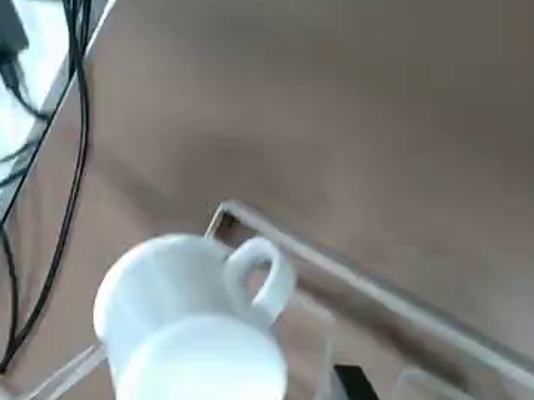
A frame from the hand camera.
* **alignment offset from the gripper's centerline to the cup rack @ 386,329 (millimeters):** right: 120 and down: 59
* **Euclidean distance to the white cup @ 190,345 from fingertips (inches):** 2.1
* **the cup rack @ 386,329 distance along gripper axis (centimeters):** 18.5
